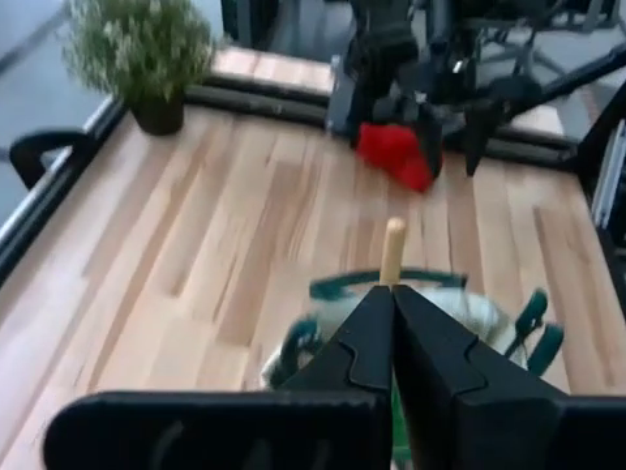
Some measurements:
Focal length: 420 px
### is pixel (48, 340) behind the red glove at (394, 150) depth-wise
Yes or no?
no

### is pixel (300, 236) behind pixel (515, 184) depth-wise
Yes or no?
no

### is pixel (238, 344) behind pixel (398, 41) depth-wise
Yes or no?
no

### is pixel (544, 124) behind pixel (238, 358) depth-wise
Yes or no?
yes

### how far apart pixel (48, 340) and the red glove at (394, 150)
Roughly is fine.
approximately 470mm

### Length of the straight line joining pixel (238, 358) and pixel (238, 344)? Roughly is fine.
approximately 16mm

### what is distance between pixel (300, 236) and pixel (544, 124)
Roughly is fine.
approximately 526mm

